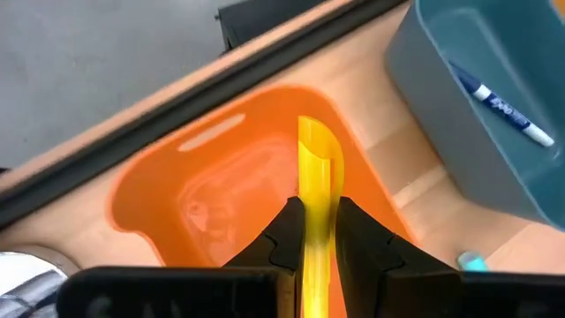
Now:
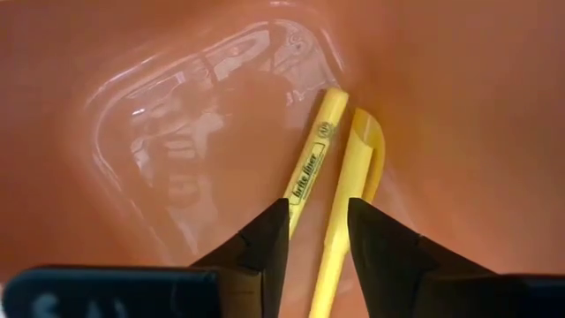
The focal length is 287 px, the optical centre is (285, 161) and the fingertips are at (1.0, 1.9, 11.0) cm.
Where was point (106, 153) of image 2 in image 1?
[189, 215]
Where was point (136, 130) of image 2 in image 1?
[203, 203]
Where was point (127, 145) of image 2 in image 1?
[198, 210]
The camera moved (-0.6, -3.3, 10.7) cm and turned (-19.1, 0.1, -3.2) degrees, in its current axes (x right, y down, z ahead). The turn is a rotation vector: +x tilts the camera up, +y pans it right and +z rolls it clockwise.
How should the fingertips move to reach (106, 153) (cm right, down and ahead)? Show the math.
In image 1: (189, 215)
Lens distortion: small
With the camera's turn undone = (189, 215) rotated by (19.1, -0.1, 3.2) degrees = (189, 113)
Disparity in x = 189 - 106 = 83 px
Pixels from centre = 189 - 285 = -96 px
Depth = (focal length × move right - pixels from centre × move ahead) / disparity = (287 × (-0.6) - (-96) × 10.7) / 83 = (-172.2 - (-1027.2)) / 83 = 855 / 83 = 10.3 cm
Right of the camera = (x - centre x) × depth / focal length = (106 - 285) × 10.3 / 287 = -6.4 cm
Down from the camera = (y - centre y) × depth / focal length = (153 - 161) × 10.3 / 287 = -0.3 cm
From the fingertips = (right, down, depth) - fingertips = (-6.4, -0.3, 10.3) - (1.0, 1.9, 11.0) = (-7.4, -2.2, -0.7) cm
Is that point where the fingertips would close? no
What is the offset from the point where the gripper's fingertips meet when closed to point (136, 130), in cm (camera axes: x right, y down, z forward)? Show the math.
In image 1: (203, 203)
Lens distortion: small
With the camera's turn undone = (203, 203) rotated by (19.1, -0.1, 3.2) degrees = (202, 102)
Disparity in x = 202 - 136 = 66 px
Pixels from centre = 202 - 285 = -83 px
Depth = (focal length × move right - pixels from centre × move ahead) / disparity = (287 × (-0.6) - (-83) × 10.7) / 66 = (-172.2 - (-888.1)) / 66 = 715.9 / 66 = 10.8 cm
Right of the camera = (x - centre x) × depth / focal length = (136 - 285) × 10.8 / 287 = -5.6 cm
Down from the camera = (y - centre y) × depth / focal length = (130 - 161) × 10.8 / 287 = -1.2 cm
From the fingertips = (right, down, depth) - fingertips = (-5.6, -1.2, 10.8) - (1.0, 1.9, 11.0) = (-6.6, -3.1, -0.2) cm
Is that point where the fingertips would close? no
